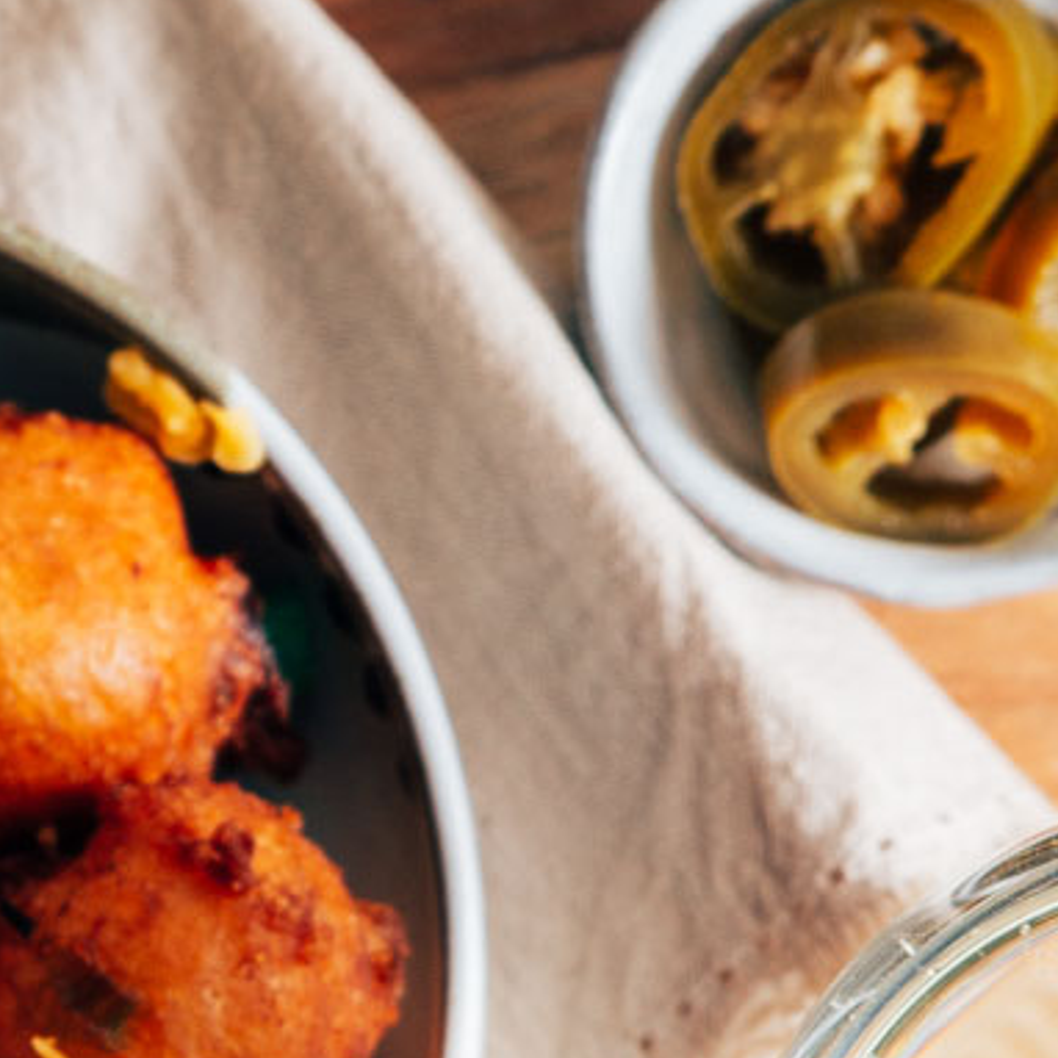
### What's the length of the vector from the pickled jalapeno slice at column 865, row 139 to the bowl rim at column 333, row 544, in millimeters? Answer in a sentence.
The pickled jalapeno slice at column 865, row 139 and the bowl rim at column 333, row 544 sit about 75 mm from each other.

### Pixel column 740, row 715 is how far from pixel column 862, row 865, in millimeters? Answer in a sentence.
The distance separating pixel column 862, row 865 and pixel column 740, row 715 is roughly 19 mm.

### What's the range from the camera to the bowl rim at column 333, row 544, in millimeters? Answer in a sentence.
The bowl rim at column 333, row 544 has a depth from the camera of 384 mm.

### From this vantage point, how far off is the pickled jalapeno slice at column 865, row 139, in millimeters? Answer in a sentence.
The pickled jalapeno slice at column 865, row 139 sits 412 mm from the camera.

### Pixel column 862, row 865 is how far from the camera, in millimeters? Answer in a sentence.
Looking through the camera, pixel column 862, row 865 is about 414 mm away.

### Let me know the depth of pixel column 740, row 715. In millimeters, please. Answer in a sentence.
Along the camera's viewing axis, pixel column 740, row 715 is 414 mm out.

